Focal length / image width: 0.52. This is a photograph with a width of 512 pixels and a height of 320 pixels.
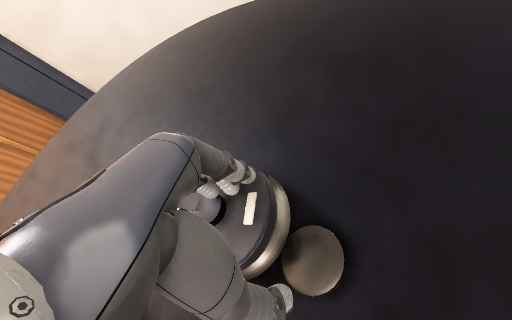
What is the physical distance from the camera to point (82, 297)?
6.3cm

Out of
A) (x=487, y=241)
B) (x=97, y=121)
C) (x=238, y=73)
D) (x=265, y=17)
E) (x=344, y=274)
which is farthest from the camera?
(x=97, y=121)

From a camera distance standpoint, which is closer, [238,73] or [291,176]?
[291,176]

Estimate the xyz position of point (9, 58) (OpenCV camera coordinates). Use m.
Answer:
(-1.484, -0.611, 1.649)

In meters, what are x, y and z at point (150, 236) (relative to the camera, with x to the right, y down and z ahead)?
(-0.032, 0.023, 0.083)

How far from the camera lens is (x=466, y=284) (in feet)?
0.514

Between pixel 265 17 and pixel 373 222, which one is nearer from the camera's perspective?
pixel 373 222

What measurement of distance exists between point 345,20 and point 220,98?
0.588 ft

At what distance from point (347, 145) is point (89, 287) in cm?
21.4

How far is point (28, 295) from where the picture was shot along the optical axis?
57 millimetres

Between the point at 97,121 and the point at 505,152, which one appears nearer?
the point at 505,152

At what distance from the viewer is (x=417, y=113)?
215 millimetres

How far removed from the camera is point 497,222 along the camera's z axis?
16.1 centimetres

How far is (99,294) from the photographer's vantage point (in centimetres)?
6.5

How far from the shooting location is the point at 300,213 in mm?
234

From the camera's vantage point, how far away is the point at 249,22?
425 millimetres

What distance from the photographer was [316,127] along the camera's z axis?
264 mm

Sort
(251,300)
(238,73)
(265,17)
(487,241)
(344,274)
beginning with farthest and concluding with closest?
(265,17), (238,73), (344,274), (487,241), (251,300)

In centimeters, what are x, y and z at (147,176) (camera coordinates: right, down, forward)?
(-3.9, 0.6, 9.9)

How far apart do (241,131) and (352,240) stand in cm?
17.6

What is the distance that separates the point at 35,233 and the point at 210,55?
0.421 meters

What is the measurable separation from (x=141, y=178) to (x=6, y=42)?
88.51 inches

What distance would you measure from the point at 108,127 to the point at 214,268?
54.5cm
